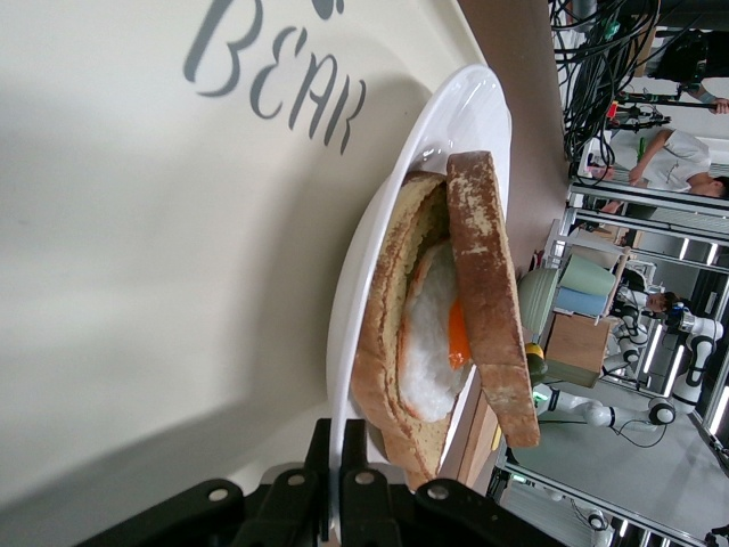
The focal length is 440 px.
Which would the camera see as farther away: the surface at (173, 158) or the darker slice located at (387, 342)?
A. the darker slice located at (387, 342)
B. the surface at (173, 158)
A
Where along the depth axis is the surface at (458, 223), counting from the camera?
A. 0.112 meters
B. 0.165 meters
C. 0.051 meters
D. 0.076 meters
B
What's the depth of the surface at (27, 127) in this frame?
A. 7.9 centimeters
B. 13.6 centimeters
A
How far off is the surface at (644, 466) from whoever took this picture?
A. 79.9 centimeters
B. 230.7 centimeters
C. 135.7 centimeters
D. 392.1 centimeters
B
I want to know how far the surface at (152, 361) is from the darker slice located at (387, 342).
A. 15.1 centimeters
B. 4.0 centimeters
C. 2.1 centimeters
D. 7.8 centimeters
D
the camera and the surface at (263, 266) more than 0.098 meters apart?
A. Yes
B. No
A
